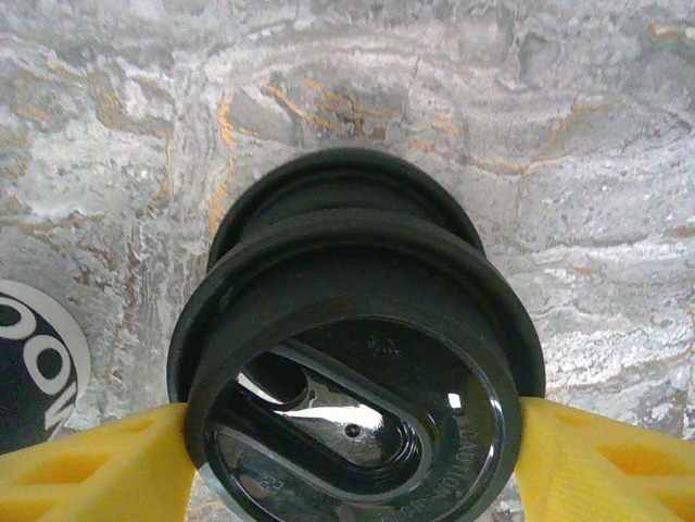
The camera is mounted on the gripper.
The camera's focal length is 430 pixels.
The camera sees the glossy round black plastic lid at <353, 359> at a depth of 8.3 centimetres.
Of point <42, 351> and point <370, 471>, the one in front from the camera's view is point <370, 471>.
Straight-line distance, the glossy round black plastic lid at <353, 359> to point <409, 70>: 9.3 centimetres.
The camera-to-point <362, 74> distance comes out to 13.1 centimetres.
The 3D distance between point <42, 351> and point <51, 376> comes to 0.9 centimetres.
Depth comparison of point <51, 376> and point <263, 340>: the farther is point <51, 376>.
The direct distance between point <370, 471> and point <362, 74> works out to 11.1 centimetres.
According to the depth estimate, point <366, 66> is 13.0 centimetres from the camera.
